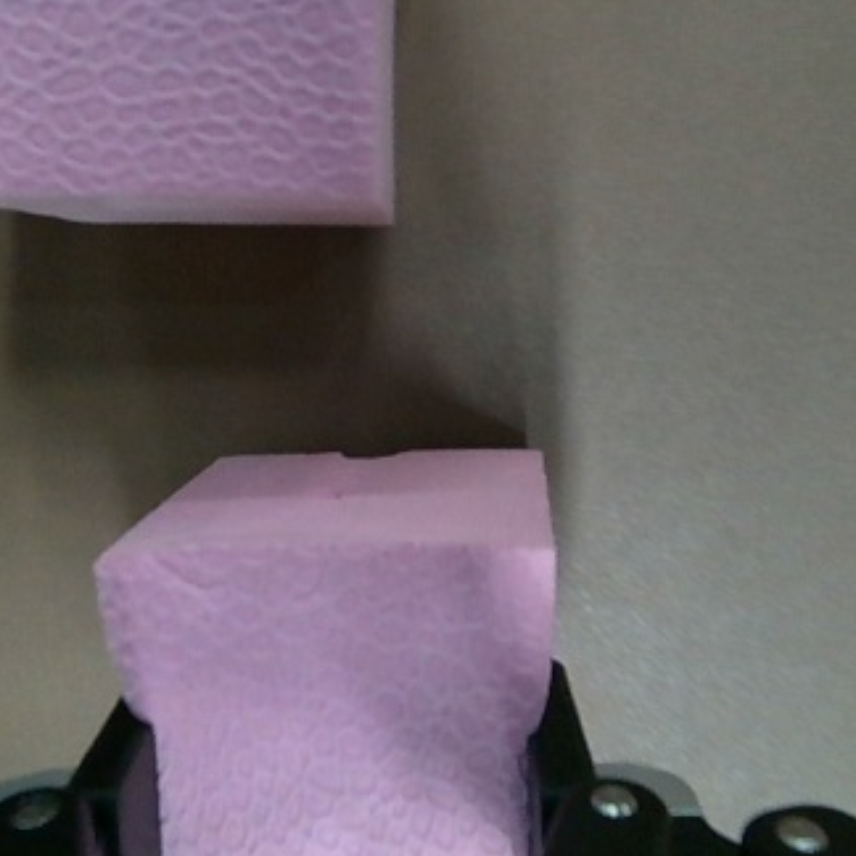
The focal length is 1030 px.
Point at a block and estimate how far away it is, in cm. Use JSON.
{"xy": [334, 622], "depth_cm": 13.0}
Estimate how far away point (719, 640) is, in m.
0.200
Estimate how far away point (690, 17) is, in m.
0.196
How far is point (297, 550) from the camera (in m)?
0.129
